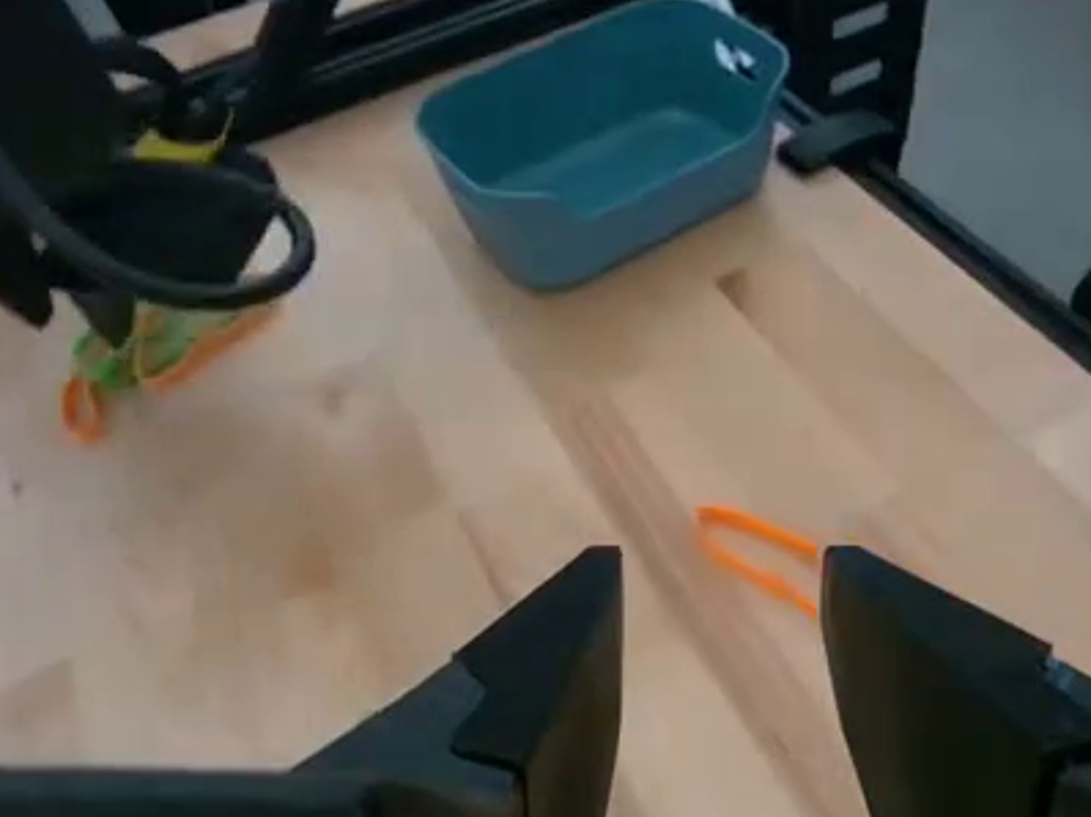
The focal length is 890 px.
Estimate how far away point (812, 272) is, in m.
0.383
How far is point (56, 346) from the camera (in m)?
0.407
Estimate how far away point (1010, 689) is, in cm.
6.8
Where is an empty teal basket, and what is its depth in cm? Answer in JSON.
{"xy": [601, 130], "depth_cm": 45.2}
